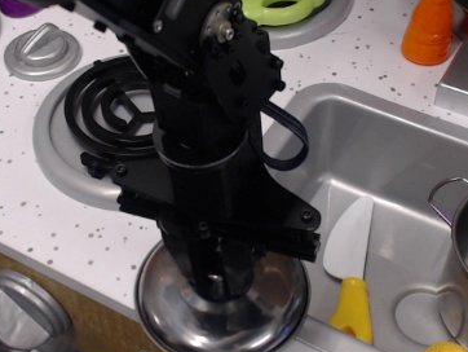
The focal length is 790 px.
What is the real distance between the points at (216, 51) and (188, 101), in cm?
3.3
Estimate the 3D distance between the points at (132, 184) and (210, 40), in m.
0.123
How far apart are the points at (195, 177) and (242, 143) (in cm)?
2.8
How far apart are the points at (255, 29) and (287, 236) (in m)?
0.103
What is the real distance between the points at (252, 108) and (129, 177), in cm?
8.7
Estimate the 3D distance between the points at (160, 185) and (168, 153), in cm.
5.0
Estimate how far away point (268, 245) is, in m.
0.365
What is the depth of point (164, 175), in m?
0.367
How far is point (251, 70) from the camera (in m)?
0.293
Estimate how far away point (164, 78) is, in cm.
29.6
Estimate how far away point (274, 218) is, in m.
0.346
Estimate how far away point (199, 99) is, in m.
0.288
